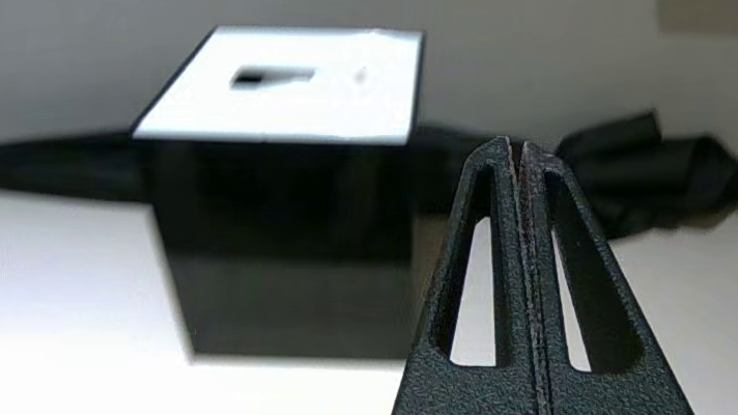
Query: Which has the larger distance to the camera, the spot at pixel column 247, row 414 or the spot at pixel column 693, row 94?
Result: The spot at pixel column 693, row 94
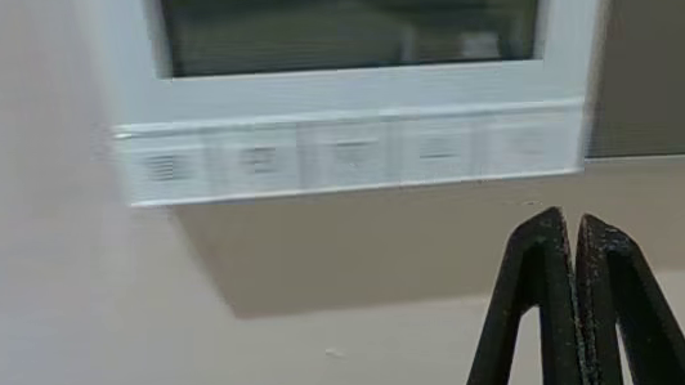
Query: Which has the larger distance to the camera, the spot at pixel column 313, row 34 or the spot at pixel column 156, row 341?
Result: The spot at pixel column 156, row 341
